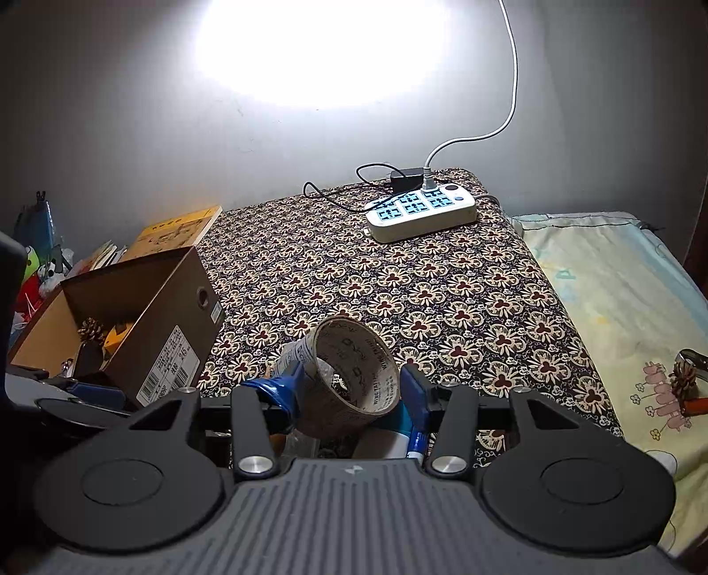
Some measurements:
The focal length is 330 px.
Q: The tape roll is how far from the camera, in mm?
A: 292mm
